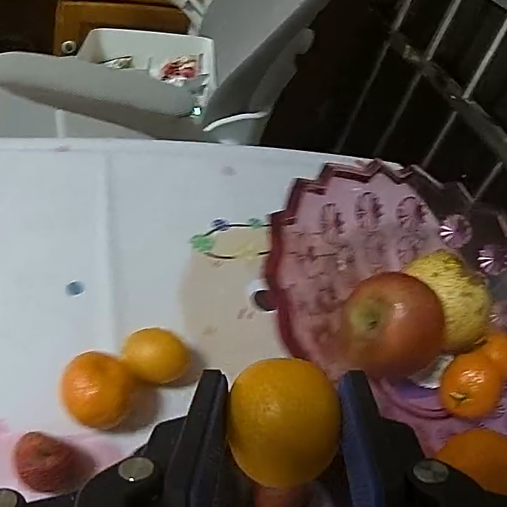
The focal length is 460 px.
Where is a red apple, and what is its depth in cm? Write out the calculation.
Position in the image: (395, 328)
Endpoints: (393, 272), (393, 377)
Span in pixels = 377 - 272 = 105 px
True span ~ 6.3 cm
Depth = focal length * true span / span in pixels = 460 * 6.3 / 105 = 27.6 cm
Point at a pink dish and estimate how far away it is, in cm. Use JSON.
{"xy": [346, 224], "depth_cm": 33.0}
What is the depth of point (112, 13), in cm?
90.5
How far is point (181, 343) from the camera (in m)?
0.244
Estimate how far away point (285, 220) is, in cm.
26.4
